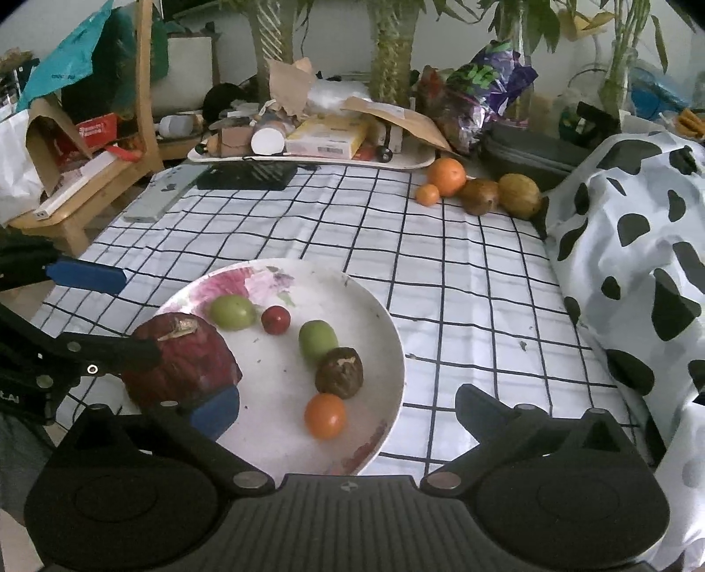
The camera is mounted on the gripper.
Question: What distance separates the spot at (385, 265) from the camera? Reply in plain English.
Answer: Somewhere near 12.6 inches.

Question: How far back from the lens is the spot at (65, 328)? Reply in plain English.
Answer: 10.3 inches from the camera.

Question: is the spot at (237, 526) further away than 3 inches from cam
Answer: No

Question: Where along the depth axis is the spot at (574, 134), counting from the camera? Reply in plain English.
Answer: The camera is 17.0 inches from the spot at (574, 134).

